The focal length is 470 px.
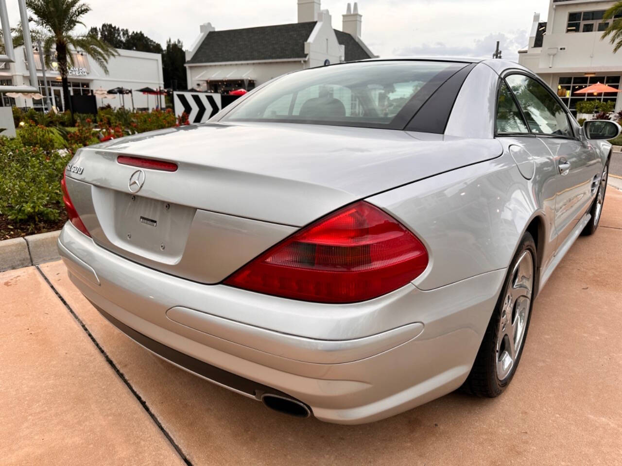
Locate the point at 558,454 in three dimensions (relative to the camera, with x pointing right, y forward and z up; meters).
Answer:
(0.95, 1.82, -0.85)

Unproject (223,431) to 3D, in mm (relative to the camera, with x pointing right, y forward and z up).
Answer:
(-358, 1938, -817)

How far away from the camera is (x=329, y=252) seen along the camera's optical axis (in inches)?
52.9

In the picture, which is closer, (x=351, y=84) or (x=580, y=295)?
(x=351, y=84)

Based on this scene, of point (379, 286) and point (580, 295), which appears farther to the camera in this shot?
point (580, 295)

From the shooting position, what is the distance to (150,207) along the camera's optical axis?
5.50 feet

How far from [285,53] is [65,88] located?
1886cm

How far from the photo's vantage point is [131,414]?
2.04 meters

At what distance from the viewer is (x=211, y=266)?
59.1 inches

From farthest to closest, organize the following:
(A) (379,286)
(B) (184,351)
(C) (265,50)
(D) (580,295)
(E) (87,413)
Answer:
(C) (265,50)
(D) (580,295)
(E) (87,413)
(B) (184,351)
(A) (379,286)

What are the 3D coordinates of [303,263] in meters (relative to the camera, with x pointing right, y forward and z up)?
(-0.02, 1.36, -0.09)

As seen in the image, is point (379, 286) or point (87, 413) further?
point (87, 413)

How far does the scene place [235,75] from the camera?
3944 centimetres

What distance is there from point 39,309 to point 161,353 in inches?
65.6

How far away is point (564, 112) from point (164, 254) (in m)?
3.03

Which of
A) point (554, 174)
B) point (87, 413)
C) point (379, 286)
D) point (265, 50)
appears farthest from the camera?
point (265, 50)

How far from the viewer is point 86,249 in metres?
1.97

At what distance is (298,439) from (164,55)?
79.1 metres

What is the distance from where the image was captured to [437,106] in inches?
79.6

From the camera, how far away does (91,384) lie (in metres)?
2.24

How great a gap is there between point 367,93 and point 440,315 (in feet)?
4.19

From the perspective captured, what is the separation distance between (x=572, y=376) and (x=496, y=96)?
141 centimetres

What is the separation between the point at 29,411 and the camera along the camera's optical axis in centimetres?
206
